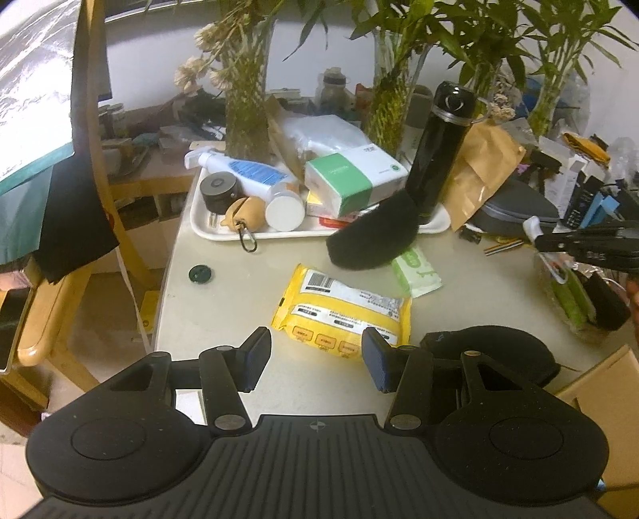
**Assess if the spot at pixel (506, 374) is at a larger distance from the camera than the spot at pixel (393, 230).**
no

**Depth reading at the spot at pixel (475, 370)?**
7.8 centimeters

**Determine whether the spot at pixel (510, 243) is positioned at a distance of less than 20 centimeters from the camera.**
no

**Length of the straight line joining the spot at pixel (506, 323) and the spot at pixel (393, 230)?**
22.3 centimeters

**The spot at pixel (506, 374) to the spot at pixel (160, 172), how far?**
80.3 centimeters

